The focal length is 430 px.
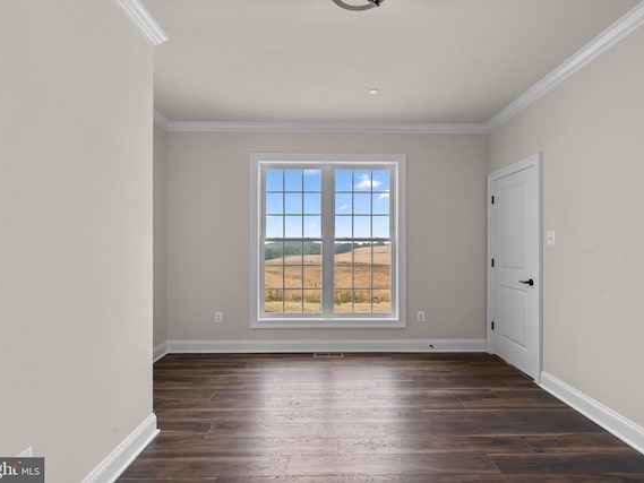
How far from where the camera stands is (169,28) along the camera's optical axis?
9.52 ft

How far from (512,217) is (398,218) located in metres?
1.27

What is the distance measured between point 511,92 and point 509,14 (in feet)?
4.83

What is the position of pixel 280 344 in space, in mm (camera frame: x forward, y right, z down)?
(5129, -500, 1234)

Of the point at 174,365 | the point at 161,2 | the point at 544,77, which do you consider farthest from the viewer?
the point at 174,365

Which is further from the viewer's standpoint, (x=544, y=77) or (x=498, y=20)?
(x=544, y=77)

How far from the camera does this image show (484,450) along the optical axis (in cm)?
263

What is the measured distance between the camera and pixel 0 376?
1540mm

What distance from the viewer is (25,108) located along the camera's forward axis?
165 centimetres

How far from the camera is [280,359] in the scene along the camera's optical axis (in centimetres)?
479

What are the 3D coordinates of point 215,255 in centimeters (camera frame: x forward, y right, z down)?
(511, -126, 16)

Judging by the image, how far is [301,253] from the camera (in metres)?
5.28

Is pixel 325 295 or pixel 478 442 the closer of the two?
pixel 478 442

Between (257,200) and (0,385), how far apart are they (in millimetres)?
3760

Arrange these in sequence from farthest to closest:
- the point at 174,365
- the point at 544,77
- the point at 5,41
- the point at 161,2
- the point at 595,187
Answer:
the point at 174,365 → the point at 544,77 → the point at 595,187 → the point at 161,2 → the point at 5,41

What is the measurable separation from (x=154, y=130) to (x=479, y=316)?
4.32 metres

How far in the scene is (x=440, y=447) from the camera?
268cm

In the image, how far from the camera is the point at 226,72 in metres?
3.62

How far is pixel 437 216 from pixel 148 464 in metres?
3.92

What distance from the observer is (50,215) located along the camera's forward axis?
180 centimetres

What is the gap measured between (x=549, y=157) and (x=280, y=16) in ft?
8.51

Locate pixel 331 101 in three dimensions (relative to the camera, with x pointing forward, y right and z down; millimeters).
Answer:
(4292, 92, -1409)

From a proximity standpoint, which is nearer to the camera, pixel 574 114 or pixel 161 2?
pixel 161 2
